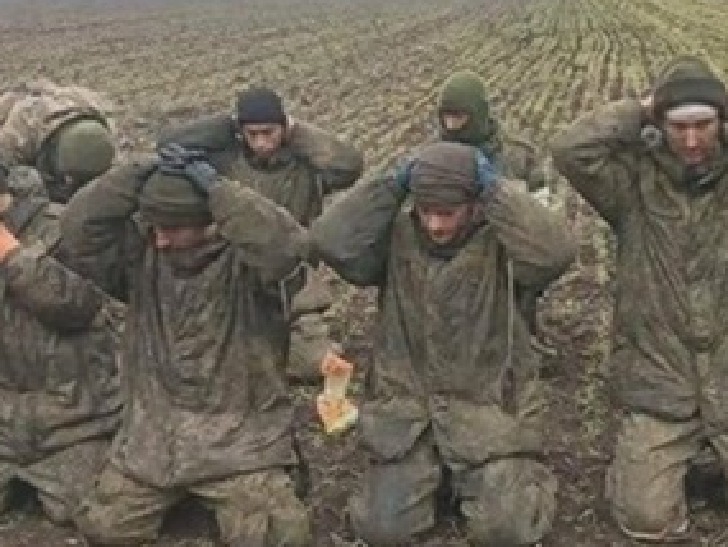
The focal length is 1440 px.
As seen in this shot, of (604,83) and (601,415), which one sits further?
(604,83)

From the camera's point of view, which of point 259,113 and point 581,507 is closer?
point 581,507

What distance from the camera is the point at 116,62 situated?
31110 mm

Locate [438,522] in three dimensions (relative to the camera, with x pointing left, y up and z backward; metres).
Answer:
(-0.28, -0.93, -5.33)

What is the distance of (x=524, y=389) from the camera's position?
536 cm

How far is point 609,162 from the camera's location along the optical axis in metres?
5.37

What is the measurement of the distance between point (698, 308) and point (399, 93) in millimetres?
16067

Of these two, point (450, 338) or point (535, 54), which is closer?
point (450, 338)

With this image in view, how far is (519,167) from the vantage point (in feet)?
24.9

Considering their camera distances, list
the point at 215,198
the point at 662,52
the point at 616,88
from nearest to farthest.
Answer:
the point at 215,198
the point at 616,88
the point at 662,52

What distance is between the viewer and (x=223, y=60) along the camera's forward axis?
31.1 m

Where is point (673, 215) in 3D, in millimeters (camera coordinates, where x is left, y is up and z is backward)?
(-1145, 213, -5303)

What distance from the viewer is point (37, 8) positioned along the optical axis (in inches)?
3132

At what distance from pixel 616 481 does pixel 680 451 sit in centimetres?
27

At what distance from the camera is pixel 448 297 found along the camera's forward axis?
17.2 feet

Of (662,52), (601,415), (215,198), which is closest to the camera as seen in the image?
(215,198)

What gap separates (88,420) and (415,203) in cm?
157

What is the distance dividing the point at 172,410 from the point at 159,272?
0.52 m

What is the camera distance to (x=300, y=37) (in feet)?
131

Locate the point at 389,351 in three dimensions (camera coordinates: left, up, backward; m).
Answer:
(-0.10, -0.29, -5.42)

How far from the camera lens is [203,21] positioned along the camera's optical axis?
53.0 m

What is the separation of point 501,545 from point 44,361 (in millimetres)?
1883

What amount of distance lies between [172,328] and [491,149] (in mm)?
2525
